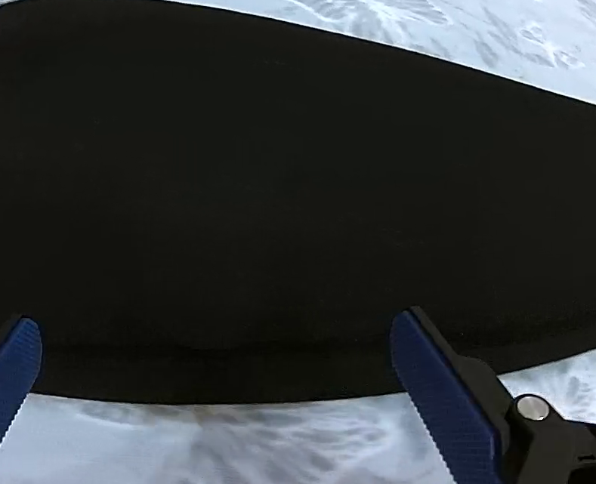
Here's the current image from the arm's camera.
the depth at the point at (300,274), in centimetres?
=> 19.6
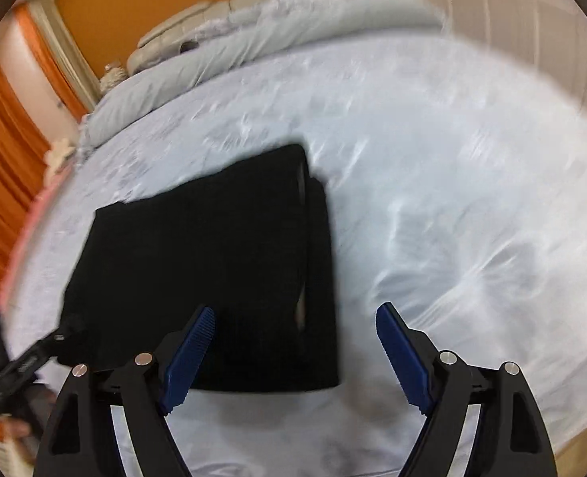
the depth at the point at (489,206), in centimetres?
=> 16.3
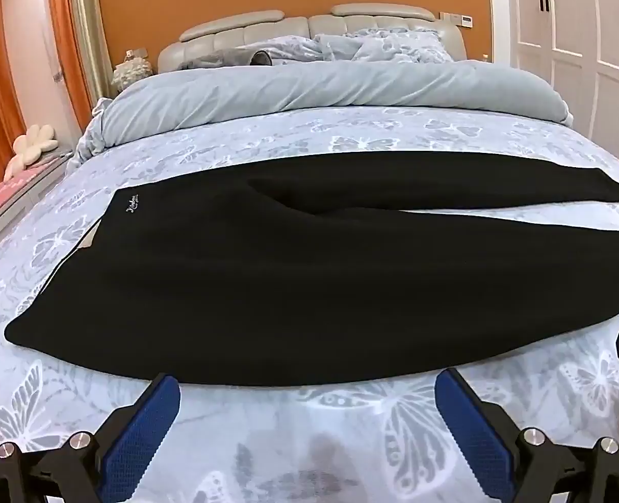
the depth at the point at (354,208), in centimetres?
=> 32.7
